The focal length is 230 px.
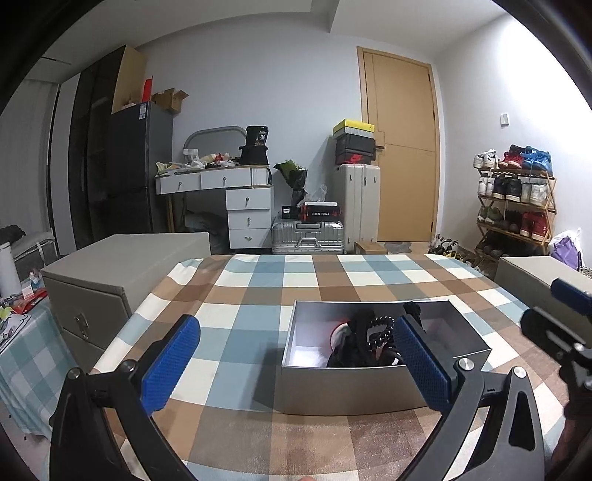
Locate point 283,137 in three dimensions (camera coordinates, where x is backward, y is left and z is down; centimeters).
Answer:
(-190.0, 12.2, -105.5)

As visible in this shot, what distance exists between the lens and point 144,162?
56.97 inches

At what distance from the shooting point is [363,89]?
69.05 inches

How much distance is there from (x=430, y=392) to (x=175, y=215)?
86.45 inches

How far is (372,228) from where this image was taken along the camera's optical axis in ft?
5.515

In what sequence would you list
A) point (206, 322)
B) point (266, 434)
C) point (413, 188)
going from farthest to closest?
1. point (413, 188)
2. point (206, 322)
3. point (266, 434)

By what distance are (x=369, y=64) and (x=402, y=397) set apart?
103.49 inches

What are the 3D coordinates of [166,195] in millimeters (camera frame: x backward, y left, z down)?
(-1752, 1161, -509)

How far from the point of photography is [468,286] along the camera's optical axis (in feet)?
1.224

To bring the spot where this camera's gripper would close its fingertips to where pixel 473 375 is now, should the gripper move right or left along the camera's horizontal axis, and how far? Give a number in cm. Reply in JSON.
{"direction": "right", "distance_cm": 6.2}

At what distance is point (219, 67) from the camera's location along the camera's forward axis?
1.617 metres

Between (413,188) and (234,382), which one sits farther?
(413,188)

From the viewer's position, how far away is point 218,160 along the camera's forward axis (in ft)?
5.374

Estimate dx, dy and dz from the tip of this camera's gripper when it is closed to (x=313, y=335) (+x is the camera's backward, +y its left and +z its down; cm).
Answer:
(-11.1, -2.0, 5.7)

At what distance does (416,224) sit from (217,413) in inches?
98.24

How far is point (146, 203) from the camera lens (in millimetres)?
1556

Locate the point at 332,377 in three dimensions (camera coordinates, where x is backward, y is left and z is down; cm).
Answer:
(-14.1, -2.5, 8.7)

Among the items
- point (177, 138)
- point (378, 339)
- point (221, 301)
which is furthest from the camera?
point (177, 138)

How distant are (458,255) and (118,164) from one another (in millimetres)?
2915

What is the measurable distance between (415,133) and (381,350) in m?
2.451

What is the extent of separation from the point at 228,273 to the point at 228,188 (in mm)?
1308

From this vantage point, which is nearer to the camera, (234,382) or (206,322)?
(234,382)

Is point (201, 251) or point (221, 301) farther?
point (201, 251)

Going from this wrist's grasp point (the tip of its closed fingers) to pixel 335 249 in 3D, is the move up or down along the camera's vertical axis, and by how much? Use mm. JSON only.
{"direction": "up", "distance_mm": 55}

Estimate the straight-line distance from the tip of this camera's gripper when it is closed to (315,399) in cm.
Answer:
8.3

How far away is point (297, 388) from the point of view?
5.82 inches

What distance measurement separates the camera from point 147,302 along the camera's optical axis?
1.032 feet
